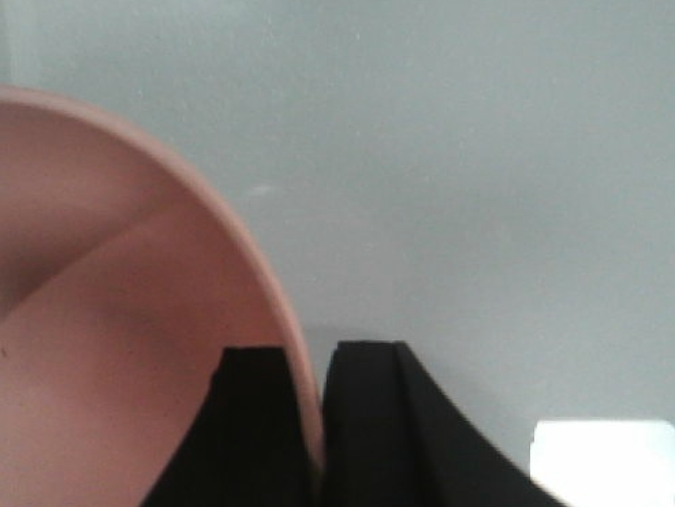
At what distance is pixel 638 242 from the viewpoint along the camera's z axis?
206mm

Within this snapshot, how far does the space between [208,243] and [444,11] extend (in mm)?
119

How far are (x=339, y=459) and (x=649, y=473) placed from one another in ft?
0.486

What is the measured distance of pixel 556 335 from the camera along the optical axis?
210 millimetres

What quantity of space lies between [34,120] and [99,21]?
12.6 cm

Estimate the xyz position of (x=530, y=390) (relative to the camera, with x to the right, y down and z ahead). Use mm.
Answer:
(58, 41, 211)

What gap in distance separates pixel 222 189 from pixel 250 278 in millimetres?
88

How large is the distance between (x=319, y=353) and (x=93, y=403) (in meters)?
0.081

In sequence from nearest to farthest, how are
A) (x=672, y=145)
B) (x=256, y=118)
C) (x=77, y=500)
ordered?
(x=77, y=500) < (x=672, y=145) < (x=256, y=118)

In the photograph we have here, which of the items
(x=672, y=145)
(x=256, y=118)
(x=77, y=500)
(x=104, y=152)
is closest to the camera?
(x=104, y=152)

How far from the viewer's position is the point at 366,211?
219 millimetres

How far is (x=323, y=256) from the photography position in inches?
8.70

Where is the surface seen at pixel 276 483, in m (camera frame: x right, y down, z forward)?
(-0.008, 0.028, 0.085)

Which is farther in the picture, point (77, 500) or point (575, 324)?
point (575, 324)

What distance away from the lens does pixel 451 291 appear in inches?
8.45

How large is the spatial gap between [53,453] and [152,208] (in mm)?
65

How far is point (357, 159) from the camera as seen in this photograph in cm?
21.9

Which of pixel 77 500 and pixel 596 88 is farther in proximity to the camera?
pixel 596 88

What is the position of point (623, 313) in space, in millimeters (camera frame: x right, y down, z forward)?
(84, 17, 207)

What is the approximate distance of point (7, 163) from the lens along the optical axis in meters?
0.134

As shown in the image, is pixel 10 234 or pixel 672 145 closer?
pixel 10 234

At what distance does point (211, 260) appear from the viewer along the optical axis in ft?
0.485

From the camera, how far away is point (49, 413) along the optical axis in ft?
0.530
